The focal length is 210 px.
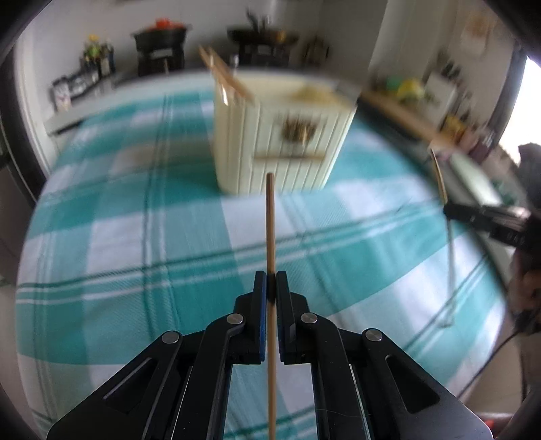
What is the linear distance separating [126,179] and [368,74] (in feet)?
3.353

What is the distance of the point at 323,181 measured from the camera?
29.7 centimetres

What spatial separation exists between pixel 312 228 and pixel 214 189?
136mm

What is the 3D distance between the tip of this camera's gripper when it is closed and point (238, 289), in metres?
0.075

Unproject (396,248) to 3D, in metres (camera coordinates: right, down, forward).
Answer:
(0.180, 0.034, 0.254)

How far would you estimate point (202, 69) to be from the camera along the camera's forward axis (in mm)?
527

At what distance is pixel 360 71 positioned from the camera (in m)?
0.727

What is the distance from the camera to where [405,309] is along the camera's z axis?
0.649 feet

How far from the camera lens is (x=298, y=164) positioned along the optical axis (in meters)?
0.254

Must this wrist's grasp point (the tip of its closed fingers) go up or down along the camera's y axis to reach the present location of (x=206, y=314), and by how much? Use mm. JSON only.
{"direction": "down", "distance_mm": 47}

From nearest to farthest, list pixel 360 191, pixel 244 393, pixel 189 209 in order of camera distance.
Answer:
pixel 244 393, pixel 189 209, pixel 360 191

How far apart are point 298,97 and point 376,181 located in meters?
0.203

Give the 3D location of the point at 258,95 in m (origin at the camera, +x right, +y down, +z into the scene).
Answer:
(-0.015, -0.194, 0.272)

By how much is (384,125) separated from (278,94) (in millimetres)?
419

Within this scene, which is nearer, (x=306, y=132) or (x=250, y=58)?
(x=306, y=132)

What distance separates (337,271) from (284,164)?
14.1cm

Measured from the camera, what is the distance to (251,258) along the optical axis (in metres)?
0.217

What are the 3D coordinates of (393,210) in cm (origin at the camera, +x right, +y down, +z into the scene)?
(20.6, -2.3, 30.2)

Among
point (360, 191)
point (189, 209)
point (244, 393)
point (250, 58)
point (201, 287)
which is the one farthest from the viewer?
point (250, 58)

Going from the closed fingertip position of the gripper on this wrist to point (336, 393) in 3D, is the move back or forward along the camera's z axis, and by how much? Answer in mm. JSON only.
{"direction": "back", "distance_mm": 92}

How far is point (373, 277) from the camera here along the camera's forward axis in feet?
0.729

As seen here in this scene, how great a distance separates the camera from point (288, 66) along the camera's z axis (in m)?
0.702

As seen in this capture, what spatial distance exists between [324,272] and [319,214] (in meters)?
0.084

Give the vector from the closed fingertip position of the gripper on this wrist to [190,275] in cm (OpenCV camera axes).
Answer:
(-7.7, 1.6, 6.3)

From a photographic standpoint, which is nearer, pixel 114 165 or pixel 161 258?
pixel 161 258

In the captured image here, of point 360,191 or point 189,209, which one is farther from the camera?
point 360,191

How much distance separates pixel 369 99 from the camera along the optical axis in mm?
536
